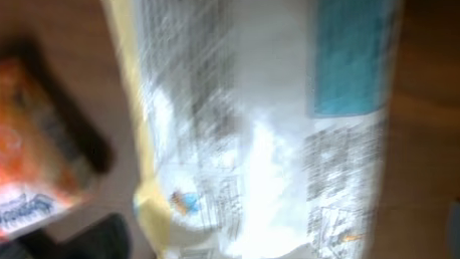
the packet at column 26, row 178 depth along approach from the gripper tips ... 4.7 cm
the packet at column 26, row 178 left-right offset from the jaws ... Left: 11.3 cm
